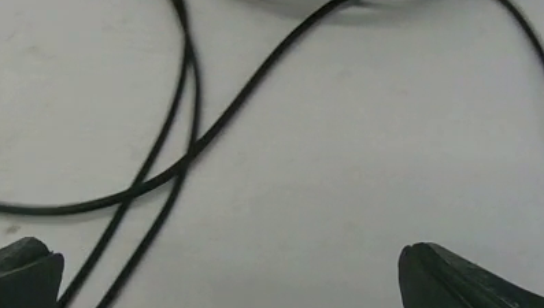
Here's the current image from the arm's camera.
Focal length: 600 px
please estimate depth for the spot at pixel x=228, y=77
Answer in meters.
Maybe 0.239 m.
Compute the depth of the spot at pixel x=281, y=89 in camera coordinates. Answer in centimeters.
About 23.9 cm from the camera.
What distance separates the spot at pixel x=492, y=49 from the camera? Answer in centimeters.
Roughly 26.2 cm from the viewpoint.
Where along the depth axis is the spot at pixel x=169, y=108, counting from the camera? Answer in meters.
Maybe 0.229 m.
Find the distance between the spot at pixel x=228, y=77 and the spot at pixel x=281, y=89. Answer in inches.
Roughly 0.9 in.
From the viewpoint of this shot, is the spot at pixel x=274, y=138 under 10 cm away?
No.
